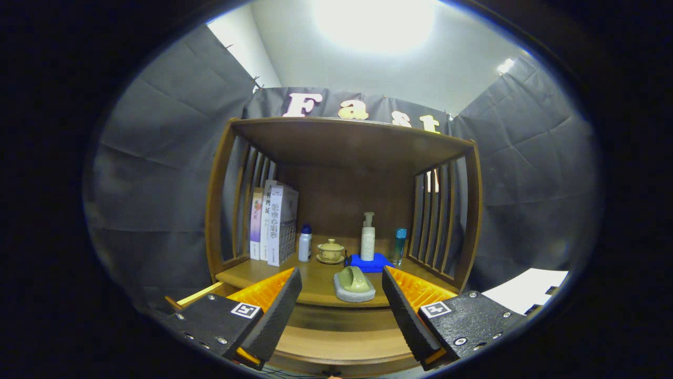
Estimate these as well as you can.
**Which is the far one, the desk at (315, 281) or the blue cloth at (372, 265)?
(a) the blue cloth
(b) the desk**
(a) the blue cloth

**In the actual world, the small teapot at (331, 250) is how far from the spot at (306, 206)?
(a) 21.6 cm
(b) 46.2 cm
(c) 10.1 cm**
(a) 21.6 cm

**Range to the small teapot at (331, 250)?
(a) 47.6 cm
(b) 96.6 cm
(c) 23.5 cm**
(a) 47.6 cm

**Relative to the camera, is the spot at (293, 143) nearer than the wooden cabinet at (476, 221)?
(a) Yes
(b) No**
(b) No

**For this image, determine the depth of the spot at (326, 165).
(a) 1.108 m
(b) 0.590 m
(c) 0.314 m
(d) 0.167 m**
(b) 0.590 m

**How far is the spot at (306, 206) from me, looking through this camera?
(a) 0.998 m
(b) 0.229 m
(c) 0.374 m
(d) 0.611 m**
(d) 0.611 m

